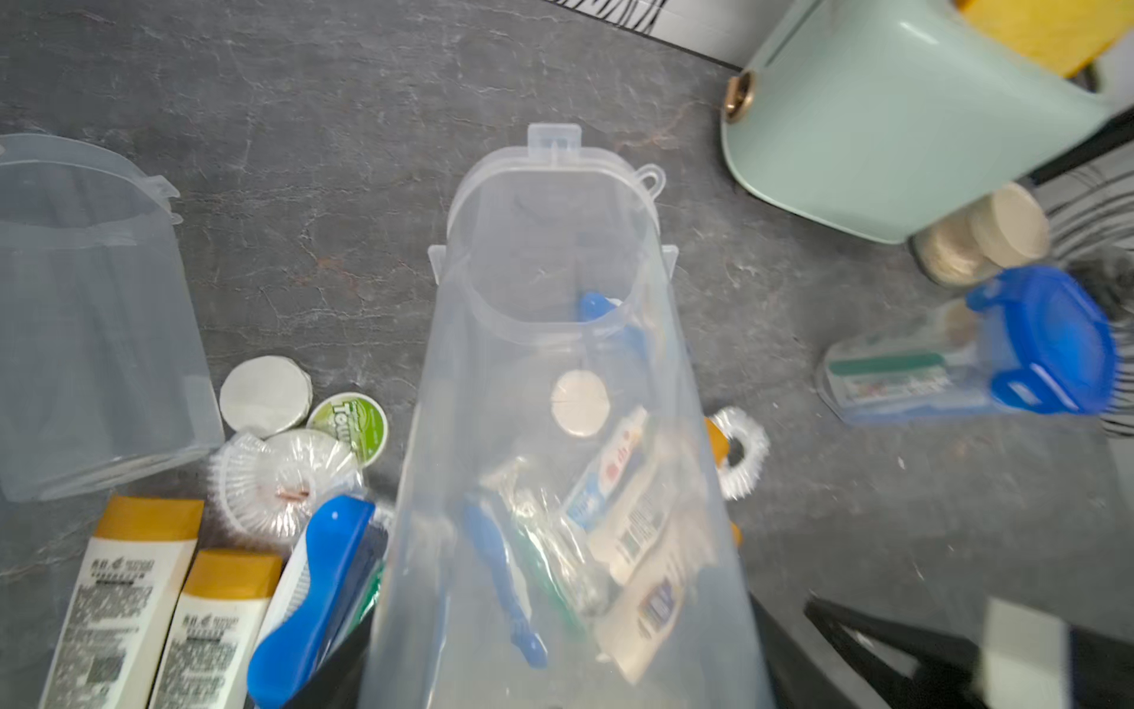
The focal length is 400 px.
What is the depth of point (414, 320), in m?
0.276
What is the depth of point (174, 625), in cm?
19.0
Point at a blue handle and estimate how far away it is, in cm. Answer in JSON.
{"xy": [281, 666], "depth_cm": 6.4}
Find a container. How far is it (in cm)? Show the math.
Location: (108, 415)
Edge pixels: (111, 152), (111, 485)
Size in pixels = 485 - 152 = 333 px
True size: about 14.7 cm
Distance from the camera = focal length * true size / size in pixels = 400 * 14.7 / 333 = 17.7 cm
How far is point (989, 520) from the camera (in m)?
0.385
